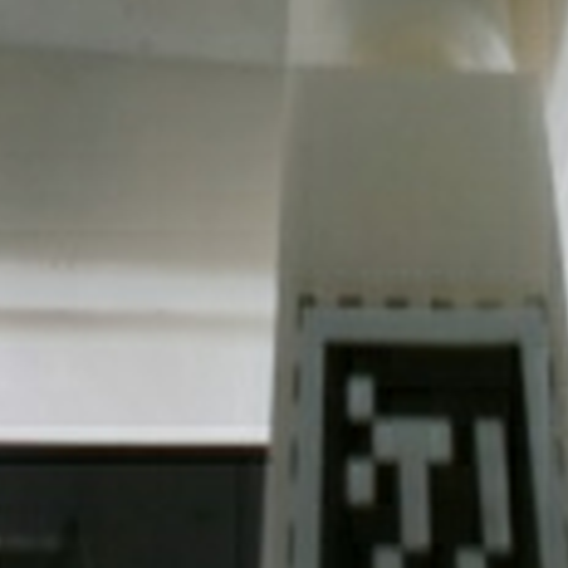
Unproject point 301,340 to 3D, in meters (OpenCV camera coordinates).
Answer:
(0.002, 0.003, 0.081)

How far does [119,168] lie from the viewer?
0.13 meters

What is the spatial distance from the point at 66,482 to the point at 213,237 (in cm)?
10.7

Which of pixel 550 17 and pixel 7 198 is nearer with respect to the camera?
pixel 550 17

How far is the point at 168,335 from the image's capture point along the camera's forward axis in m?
0.13

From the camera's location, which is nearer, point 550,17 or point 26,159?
point 550,17

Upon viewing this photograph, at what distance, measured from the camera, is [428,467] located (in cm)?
7.5

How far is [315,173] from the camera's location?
88 mm

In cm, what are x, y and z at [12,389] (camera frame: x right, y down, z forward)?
(-4.5, 1.0, 13.6)

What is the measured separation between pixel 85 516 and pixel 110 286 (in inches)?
4.30

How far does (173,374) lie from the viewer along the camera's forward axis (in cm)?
13.5

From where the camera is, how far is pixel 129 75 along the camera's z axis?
0.445 feet

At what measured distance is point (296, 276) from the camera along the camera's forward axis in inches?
3.29

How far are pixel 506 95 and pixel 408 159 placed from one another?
13mm

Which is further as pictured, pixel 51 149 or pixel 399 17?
pixel 51 149

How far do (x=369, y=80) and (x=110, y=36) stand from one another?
0.06 m

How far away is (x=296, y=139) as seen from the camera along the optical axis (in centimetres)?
9.0

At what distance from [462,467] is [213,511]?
15.5 cm

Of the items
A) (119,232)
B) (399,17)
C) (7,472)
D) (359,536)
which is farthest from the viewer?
(7,472)

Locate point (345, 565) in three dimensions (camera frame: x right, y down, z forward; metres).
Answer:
(0.006, 0.015, 0.072)

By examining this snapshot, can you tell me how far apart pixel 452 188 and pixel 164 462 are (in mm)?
138

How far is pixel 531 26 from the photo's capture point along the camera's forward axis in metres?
0.11

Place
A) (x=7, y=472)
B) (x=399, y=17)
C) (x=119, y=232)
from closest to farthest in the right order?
1. (x=399, y=17)
2. (x=119, y=232)
3. (x=7, y=472)
